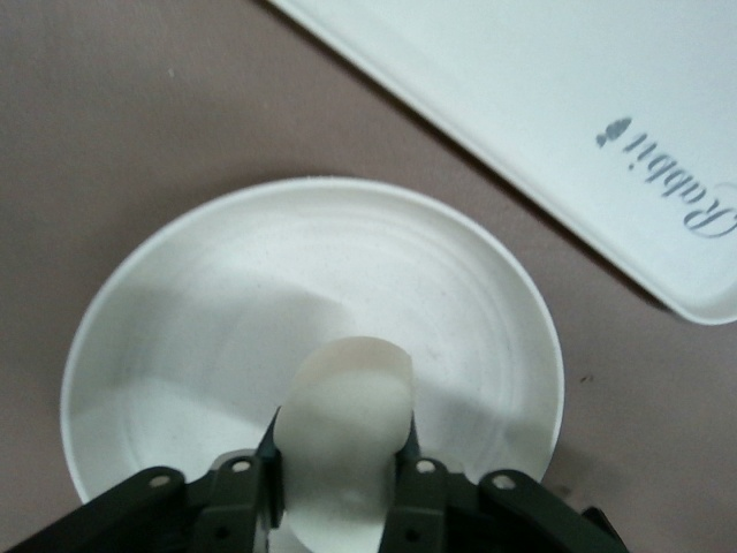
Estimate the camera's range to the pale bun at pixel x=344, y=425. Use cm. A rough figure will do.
roughly 12 cm
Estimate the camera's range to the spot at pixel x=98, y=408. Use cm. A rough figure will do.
roughly 17 cm
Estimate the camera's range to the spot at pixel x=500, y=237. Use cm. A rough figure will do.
roughly 19 cm
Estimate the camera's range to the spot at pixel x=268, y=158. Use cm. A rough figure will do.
roughly 17 cm
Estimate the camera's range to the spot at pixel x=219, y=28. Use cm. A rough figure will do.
roughly 15 cm
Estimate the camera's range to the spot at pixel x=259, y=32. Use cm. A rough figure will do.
roughly 16 cm
